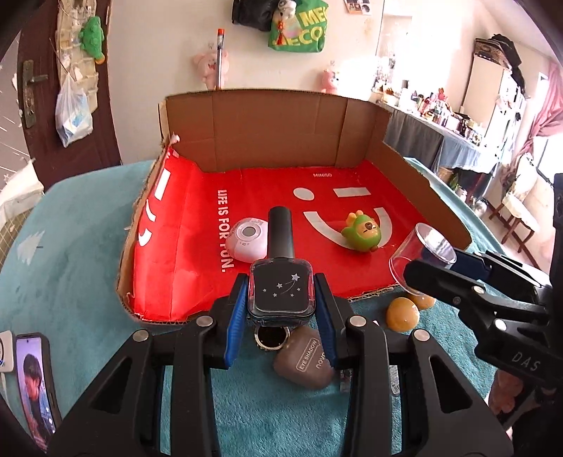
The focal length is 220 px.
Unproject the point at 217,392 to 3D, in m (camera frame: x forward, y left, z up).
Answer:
(0.128, 0.049, -0.132)

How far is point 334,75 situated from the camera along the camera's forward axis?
3.647 ft

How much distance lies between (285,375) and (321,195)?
0.845 feet

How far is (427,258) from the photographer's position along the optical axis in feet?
0.35

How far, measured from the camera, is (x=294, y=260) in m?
0.12

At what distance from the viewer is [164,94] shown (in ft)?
3.27

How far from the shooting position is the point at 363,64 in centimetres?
113.7

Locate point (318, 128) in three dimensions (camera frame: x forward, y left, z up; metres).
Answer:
(0.333, -0.064, 0.161)

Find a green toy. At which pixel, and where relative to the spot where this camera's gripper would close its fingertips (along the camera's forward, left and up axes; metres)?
[360, 233], offset (0.100, -0.091, 0.024)

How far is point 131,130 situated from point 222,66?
0.72 meters

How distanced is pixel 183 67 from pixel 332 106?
3.746 ft

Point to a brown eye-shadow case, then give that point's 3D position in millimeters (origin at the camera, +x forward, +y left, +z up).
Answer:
(304, 362), at (142, -19, -106)

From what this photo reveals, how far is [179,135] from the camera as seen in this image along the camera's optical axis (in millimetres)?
287

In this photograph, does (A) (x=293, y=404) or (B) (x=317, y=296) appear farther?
(A) (x=293, y=404)

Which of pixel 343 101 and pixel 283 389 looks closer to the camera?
pixel 283 389

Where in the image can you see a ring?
[270,337]

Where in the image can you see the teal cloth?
(70, 274)

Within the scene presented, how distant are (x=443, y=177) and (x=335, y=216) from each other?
2.01m

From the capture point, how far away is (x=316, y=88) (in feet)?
4.00

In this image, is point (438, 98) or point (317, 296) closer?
point (317, 296)

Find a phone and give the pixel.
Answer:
[33, 390]

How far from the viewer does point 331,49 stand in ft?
3.39

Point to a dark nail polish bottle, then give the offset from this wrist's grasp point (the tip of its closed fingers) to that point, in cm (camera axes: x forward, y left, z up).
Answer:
(280,291), offset (-2.4, -0.1, 0.1)
